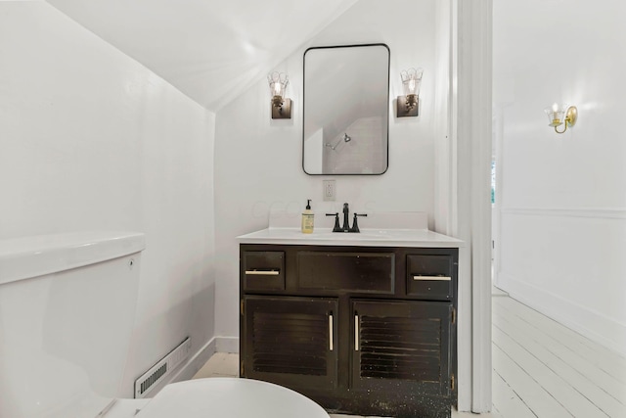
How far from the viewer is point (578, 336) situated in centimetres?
227

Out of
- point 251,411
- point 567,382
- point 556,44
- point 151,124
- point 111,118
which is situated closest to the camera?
point 251,411

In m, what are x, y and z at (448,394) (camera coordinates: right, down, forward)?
(0.58, 0.79, 1.35)

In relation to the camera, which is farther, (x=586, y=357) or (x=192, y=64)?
(x=586, y=357)

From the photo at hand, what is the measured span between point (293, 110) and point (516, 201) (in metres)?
2.56

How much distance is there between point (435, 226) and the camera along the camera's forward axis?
6.06ft

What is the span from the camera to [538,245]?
2867mm

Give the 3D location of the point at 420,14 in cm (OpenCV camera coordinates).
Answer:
(65, -118, 190)

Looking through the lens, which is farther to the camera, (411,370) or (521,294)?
(521,294)

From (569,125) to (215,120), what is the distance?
8.87ft

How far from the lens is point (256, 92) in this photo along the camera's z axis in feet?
6.57

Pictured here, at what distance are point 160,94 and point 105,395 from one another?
1223mm

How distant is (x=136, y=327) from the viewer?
1.29 metres

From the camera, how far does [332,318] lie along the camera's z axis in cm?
139

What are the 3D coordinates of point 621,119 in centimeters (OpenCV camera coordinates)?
(201, -58, 204)

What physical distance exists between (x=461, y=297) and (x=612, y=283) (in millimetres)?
1413

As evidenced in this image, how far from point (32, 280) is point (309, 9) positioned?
1795 millimetres

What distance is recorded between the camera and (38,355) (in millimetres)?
584

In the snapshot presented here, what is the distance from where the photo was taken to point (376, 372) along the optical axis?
1.38 metres

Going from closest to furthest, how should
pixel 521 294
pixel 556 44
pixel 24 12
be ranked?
pixel 24 12
pixel 556 44
pixel 521 294

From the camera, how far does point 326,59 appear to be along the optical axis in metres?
1.95

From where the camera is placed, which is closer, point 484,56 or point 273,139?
point 484,56

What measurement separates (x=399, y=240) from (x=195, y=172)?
1186mm
